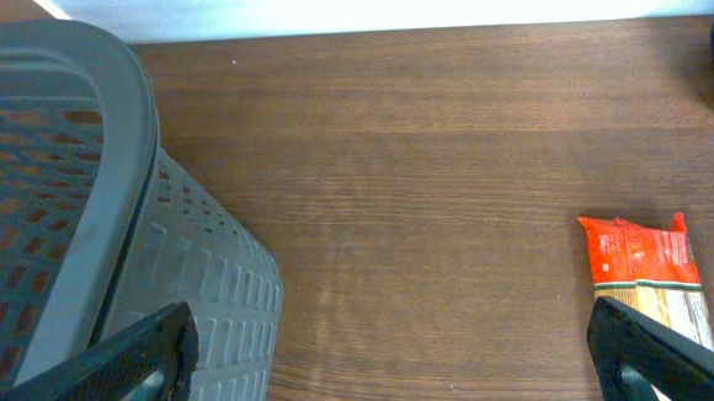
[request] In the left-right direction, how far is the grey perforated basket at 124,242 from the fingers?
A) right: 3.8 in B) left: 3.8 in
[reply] B
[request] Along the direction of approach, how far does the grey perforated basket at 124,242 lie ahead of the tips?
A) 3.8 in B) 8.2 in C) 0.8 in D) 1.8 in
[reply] D
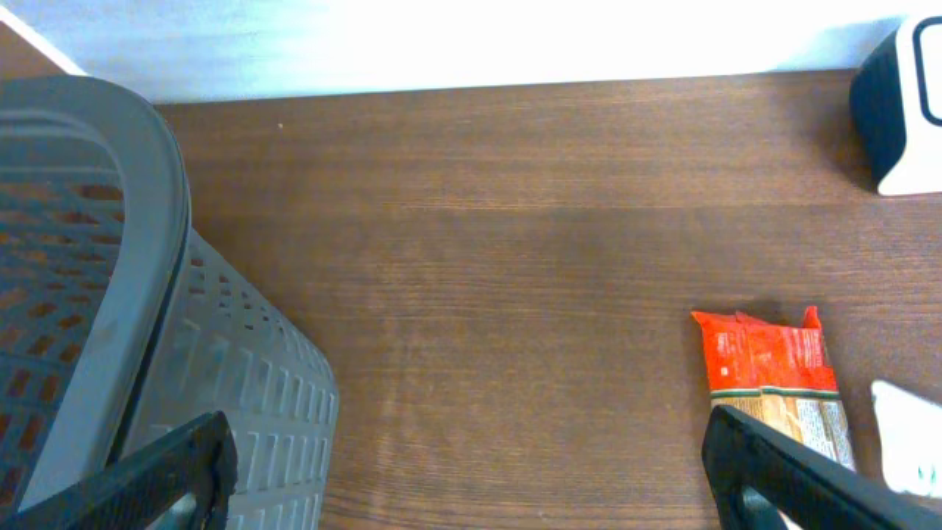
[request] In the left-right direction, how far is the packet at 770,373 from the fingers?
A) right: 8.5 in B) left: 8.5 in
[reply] A
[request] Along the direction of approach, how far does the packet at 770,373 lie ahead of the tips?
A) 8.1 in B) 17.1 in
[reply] A
